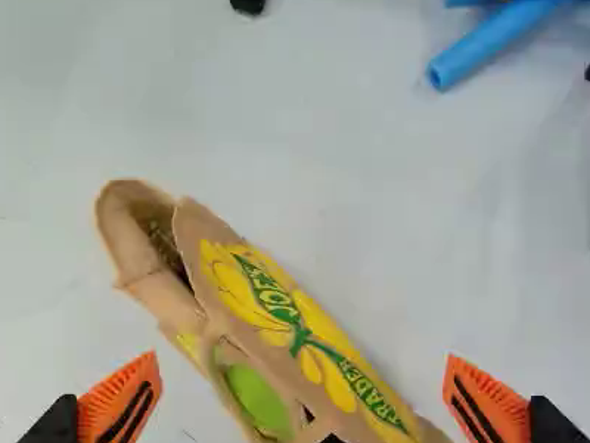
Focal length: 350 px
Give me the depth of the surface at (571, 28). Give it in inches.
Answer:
around 30.5 in
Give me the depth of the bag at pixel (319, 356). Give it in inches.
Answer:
around 14.3 in
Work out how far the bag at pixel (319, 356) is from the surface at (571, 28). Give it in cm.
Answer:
around 85.9 cm
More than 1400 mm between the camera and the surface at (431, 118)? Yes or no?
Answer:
no
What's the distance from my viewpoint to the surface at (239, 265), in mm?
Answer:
around 456 mm
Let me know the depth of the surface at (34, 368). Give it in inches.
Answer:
around 24.1 in
